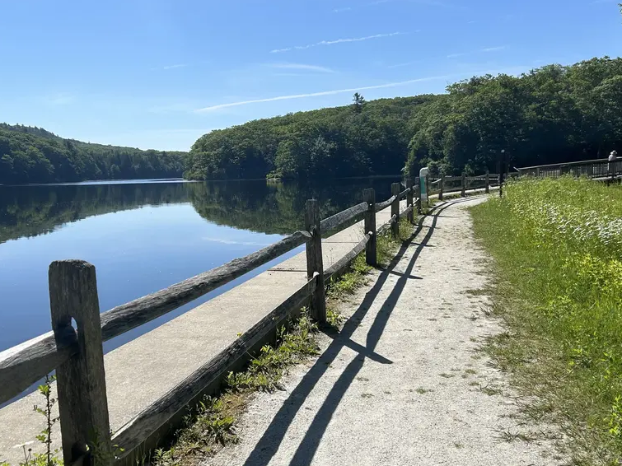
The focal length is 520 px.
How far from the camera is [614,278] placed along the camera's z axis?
244 inches

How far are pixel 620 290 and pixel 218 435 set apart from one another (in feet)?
15.7

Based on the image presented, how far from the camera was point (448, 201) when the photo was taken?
2444 cm

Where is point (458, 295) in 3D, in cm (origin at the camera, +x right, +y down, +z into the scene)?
(206, 88, 735)

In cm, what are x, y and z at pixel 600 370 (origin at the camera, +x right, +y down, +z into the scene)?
(228, 108, 417)

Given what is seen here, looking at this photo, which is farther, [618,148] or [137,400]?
[618,148]

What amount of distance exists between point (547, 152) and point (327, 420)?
84.4 metres

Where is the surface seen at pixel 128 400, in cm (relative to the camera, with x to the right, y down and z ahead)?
(-144, 132, 403)

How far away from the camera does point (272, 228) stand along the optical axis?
29.2m

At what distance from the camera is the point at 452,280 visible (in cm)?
840

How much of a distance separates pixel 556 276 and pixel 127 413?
5.70 meters

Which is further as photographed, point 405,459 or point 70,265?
point 405,459

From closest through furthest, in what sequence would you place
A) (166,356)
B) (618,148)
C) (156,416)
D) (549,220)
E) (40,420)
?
(156,416) → (40,420) → (166,356) → (549,220) → (618,148)

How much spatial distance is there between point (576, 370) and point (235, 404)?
2758mm

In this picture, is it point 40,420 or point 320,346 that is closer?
point 40,420

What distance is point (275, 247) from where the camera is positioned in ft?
16.4

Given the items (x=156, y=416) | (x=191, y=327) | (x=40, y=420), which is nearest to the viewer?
(x=156, y=416)

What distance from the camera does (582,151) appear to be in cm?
7997

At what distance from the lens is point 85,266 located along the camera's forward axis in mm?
2117

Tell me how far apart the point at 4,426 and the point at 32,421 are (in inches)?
7.7

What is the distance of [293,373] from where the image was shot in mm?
4689

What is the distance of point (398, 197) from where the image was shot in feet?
40.3

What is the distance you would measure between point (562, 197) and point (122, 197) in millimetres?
69026
